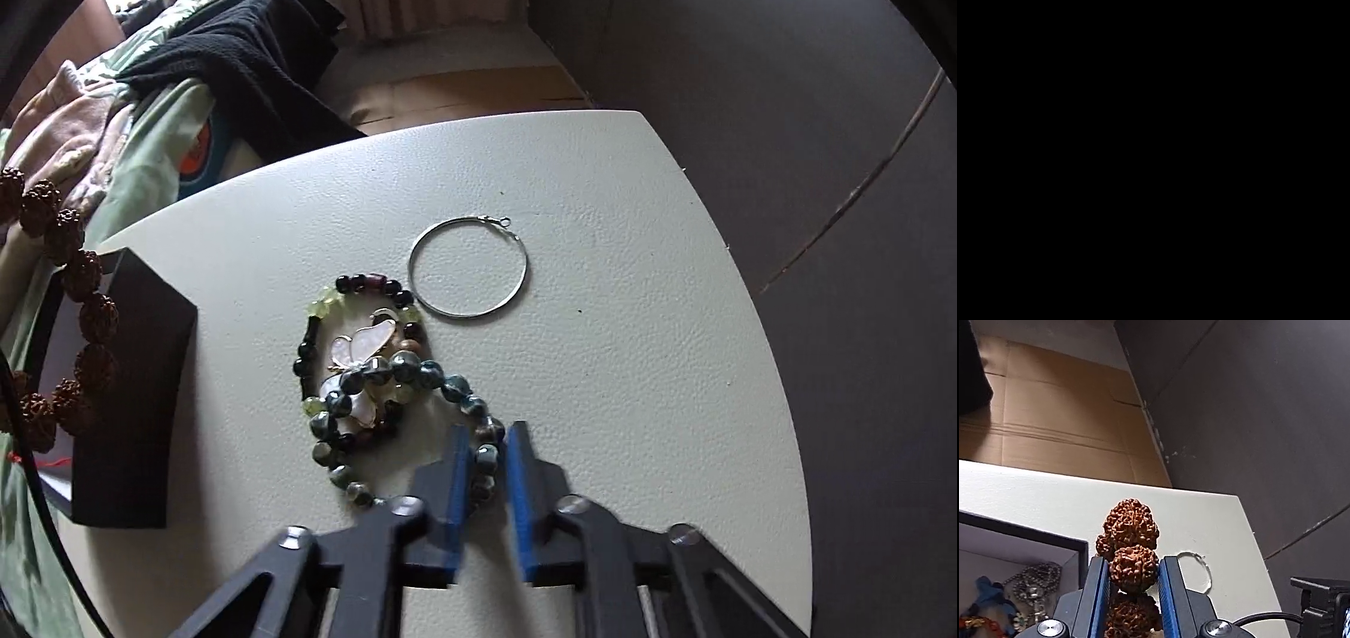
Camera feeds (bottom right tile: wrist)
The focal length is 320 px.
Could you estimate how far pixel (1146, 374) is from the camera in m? 1.305
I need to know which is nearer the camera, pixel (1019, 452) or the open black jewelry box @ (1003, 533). open black jewelry box @ (1003, 533)
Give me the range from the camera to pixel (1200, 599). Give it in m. 0.098
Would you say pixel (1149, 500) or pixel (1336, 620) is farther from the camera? pixel (1149, 500)
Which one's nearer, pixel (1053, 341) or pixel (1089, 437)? pixel (1089, 437)
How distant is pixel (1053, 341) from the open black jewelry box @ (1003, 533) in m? 1.244
